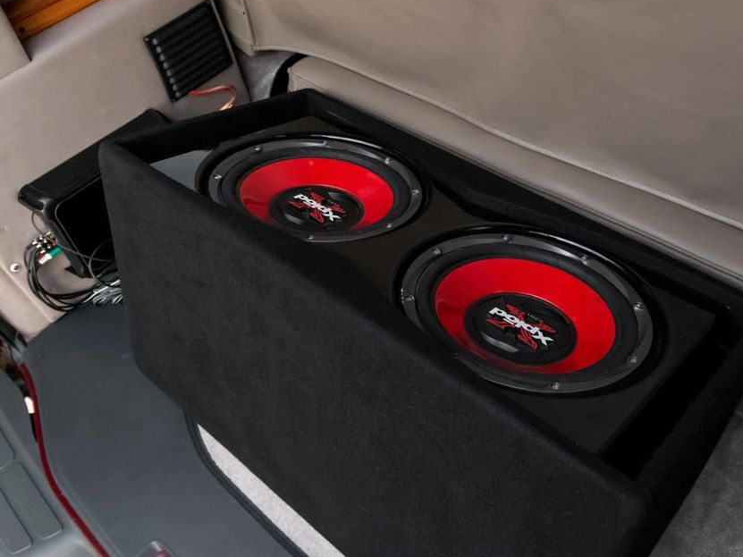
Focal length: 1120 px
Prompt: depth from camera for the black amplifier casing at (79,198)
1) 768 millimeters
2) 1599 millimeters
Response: 2) 1599 millimeters

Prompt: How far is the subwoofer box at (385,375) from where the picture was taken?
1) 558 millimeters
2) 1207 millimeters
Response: 2) 1207 millimeters

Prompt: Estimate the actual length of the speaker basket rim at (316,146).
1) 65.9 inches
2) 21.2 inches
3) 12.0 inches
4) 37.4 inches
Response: 3) 12.0 inches

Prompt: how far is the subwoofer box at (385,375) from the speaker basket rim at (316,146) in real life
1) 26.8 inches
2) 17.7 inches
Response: 2) 17.7 inches

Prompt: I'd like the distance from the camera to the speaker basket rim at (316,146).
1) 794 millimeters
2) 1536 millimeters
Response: 2) 1536 millimeters

